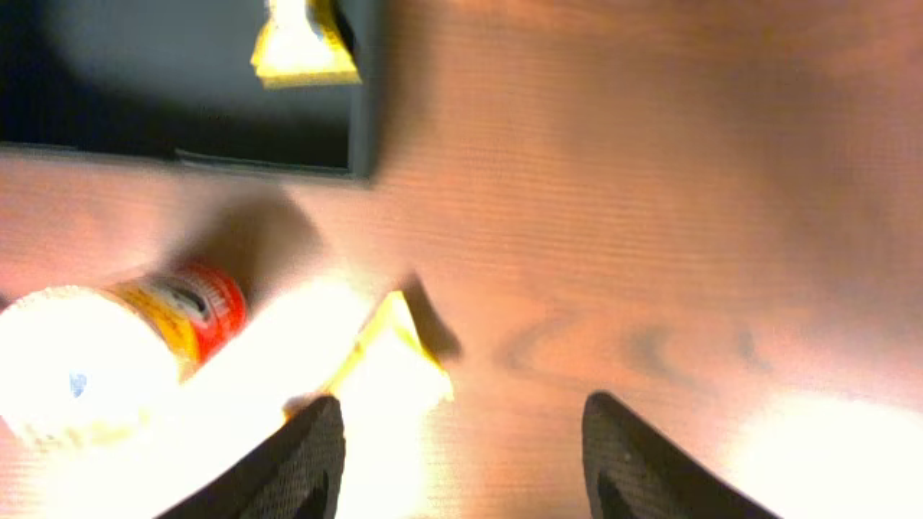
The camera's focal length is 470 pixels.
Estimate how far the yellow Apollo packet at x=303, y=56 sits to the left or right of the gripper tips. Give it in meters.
0.086 m left

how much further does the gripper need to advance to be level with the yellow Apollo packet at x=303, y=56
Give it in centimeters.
20.6 cm

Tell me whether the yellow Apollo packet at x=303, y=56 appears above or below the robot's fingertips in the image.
above

